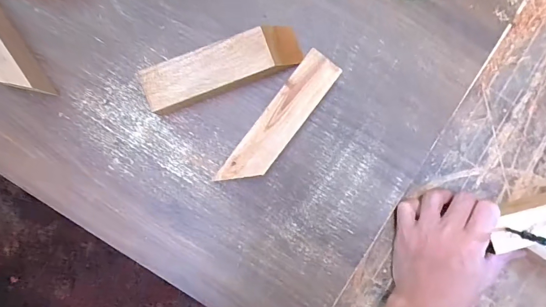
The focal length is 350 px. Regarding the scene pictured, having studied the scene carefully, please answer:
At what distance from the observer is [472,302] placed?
1.107 ft

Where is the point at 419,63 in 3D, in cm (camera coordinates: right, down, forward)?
(15.8, -9.7, 37.8)

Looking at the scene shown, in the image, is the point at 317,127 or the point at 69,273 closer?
the point at 317,127

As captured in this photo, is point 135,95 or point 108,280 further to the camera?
point 108,280

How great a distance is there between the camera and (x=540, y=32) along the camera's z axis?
0.40m

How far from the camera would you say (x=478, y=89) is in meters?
0.39

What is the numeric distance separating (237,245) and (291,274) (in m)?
0.06

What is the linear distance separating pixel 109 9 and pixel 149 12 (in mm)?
43

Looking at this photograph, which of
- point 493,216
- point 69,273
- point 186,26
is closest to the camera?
point 493,216

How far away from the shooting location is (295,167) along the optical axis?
37.0cm

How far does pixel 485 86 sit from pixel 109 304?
56.30 inches

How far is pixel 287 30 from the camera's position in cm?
36.5

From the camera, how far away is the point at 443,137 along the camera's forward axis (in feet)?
1.28

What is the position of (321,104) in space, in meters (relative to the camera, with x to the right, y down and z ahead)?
(0.052, -0.052, 0.373)

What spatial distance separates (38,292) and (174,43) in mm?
1309

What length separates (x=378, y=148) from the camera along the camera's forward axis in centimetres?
37.5

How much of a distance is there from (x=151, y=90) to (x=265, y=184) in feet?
0.48

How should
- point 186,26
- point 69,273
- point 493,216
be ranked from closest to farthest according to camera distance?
1. point 493,216
2. point 186,26
3. point 69,273

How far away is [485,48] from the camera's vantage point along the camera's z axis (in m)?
0.38

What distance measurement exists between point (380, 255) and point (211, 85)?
0.26m

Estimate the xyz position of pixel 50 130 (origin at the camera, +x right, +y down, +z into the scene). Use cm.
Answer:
(-23.1, -2.4, 36.3)

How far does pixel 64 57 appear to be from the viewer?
1.197 feet
